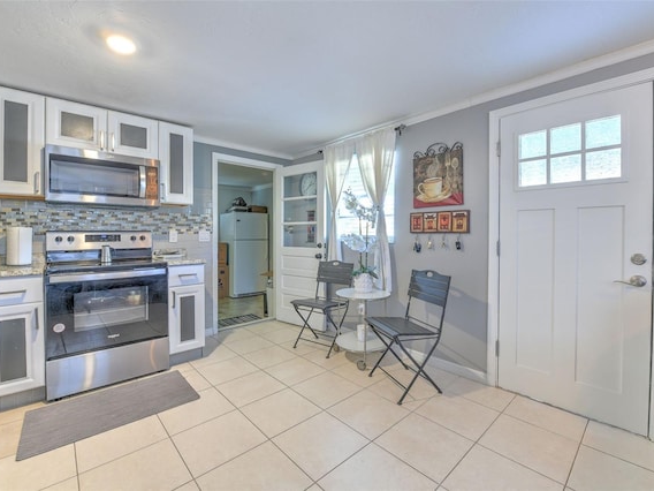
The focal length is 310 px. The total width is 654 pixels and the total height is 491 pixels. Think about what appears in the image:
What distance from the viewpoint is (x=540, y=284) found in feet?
7.08

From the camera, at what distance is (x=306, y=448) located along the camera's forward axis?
5.66 feet

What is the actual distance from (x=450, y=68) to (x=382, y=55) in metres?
0.50

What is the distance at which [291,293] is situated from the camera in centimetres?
401

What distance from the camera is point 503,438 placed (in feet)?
5.84

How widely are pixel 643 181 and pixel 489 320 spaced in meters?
1.28

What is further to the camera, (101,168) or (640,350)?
(101,168)

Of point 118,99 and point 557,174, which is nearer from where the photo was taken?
point 557,174

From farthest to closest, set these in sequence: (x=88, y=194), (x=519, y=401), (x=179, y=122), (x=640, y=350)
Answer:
(x=179, y=122) > (x=88, y=194) > (x=519, y=401) > (x=640, y=350)

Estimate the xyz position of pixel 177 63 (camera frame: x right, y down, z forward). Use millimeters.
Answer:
(-961, -1172, 2033)

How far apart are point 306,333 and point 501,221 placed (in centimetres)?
242

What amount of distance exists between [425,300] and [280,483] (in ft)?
5.32

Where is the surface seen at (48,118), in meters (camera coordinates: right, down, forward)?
(-2.13, -0.98, 2.44)

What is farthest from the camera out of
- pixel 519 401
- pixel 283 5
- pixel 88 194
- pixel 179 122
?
pixel 179 122

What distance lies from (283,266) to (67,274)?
7.35 ft

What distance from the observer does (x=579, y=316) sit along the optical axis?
1996mm

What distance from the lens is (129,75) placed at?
2.17m

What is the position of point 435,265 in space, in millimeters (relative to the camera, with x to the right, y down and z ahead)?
(970, 181, 2720)

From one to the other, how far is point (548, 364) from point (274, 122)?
3045 mm

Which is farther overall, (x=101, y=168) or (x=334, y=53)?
(x=101, y=168)

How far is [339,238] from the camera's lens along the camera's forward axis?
3568mm

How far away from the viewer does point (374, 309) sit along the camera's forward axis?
3.22 meters

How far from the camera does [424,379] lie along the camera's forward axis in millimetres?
2515
